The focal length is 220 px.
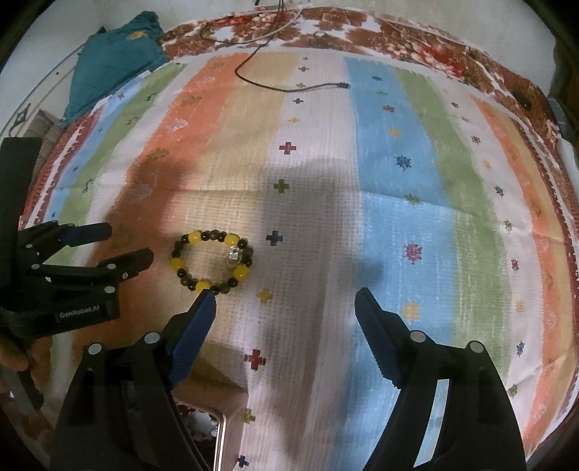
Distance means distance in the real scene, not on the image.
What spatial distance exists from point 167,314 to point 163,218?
108 mm

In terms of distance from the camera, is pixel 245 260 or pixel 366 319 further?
pixel 245 260

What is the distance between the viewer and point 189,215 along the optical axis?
8.87 inches

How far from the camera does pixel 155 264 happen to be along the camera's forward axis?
0.670ft

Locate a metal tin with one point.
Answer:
(214, 431)

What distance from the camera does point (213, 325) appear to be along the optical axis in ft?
0.59

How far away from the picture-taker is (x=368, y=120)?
10.57 inches

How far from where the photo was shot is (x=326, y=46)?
39.2cm

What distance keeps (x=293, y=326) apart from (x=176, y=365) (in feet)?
0.41

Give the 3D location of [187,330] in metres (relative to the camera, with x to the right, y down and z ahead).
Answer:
(-0.042, 0.039, 0.080)

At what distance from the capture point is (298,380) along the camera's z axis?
156mm

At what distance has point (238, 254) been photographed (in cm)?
20.6

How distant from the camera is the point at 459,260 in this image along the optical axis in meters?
0.19

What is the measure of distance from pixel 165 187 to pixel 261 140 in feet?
0.44

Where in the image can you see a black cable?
[289, 90]

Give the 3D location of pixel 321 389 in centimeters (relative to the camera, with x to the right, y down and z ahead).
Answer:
(2.7, 12.5, 15.1)

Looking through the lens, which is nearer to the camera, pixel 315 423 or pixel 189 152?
pixel 315 423

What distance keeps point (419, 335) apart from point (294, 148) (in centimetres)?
23.4

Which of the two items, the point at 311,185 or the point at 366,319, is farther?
the point at 311,185
